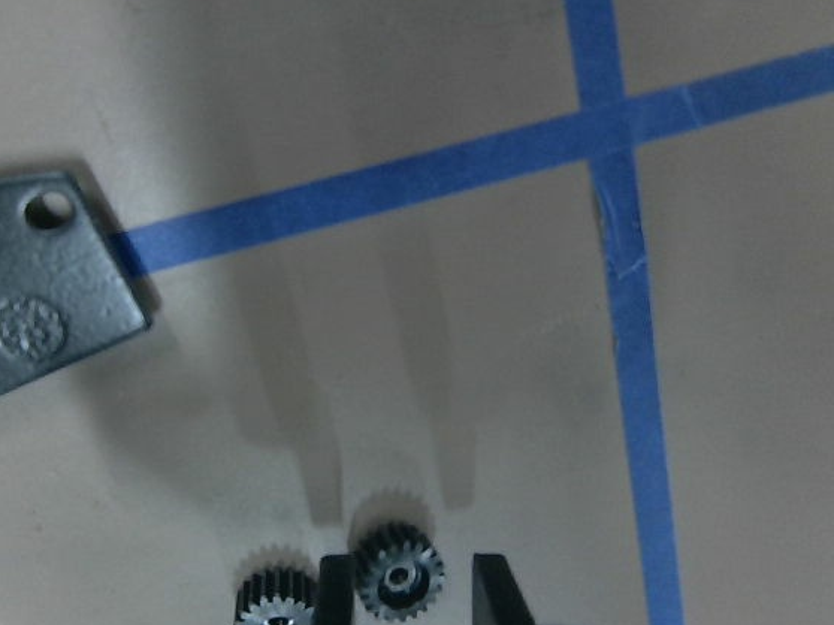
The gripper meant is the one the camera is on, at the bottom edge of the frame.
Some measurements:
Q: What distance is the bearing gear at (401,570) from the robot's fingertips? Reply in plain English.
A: Distance from the fingertips to the bearing gear at (401,570): 0.6 in.
